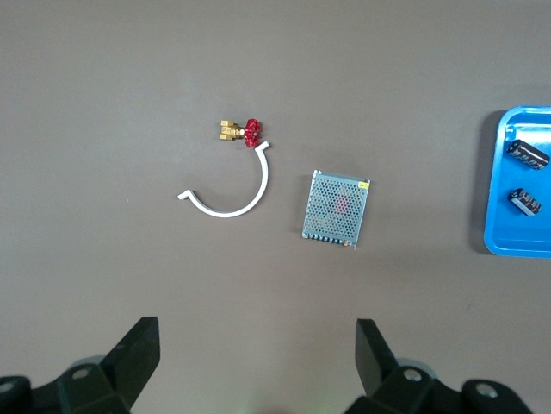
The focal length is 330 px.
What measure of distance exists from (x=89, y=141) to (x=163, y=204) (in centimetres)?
19.0

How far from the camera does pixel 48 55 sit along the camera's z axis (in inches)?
24.93

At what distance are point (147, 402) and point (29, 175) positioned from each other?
535 mm

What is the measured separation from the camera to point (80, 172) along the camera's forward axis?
2.165 feet

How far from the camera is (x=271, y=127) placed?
62.5 centimetres

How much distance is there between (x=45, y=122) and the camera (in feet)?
2.136

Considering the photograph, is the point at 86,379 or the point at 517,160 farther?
the point at 517,160

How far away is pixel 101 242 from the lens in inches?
26.64

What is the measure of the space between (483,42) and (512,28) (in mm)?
51

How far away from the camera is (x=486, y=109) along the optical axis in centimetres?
59.7

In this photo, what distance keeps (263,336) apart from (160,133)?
45.3cm

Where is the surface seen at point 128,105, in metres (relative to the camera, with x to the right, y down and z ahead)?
(-0.287, -0.201, 0.637)

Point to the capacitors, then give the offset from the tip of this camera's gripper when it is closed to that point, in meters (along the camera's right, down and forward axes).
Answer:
(527, 153), offset (0.442, -0.160, 0.408)

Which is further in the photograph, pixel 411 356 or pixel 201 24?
pixel 411 356

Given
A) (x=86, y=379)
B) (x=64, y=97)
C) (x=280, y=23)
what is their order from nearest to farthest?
(x=86, y=379)
(x=280, y=23)
(x=64, y=97)

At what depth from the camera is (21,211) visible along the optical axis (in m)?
0.678

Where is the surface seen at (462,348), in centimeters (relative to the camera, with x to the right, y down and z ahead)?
(36.7, 27.3, 65.7)

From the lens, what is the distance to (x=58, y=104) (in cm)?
64.5
